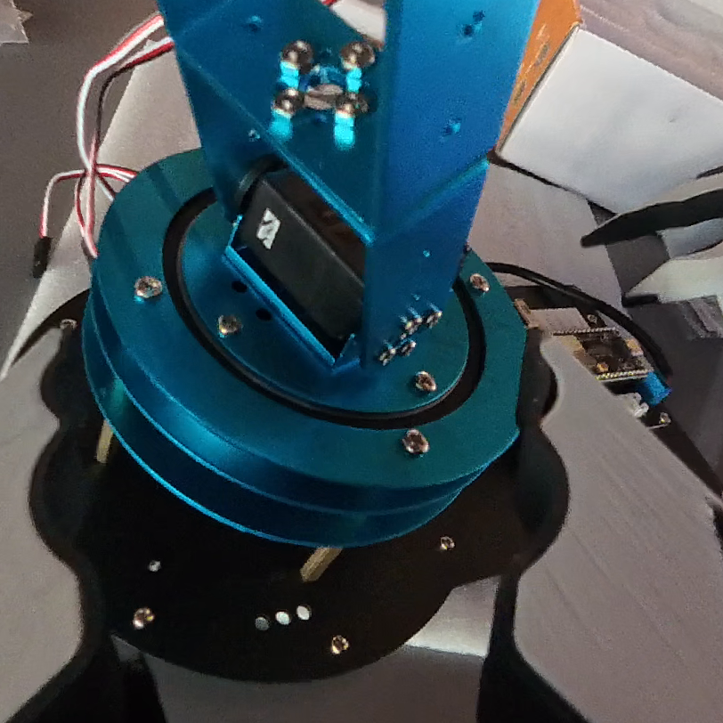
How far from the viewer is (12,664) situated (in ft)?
0.216

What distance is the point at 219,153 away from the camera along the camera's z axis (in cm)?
16.2

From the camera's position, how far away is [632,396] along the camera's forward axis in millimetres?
298

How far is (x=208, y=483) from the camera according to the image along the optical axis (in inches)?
6.37

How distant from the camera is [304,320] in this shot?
0.171m

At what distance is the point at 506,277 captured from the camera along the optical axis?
14.60 inches

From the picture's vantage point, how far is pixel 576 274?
0.409m

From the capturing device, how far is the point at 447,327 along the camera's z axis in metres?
0.199
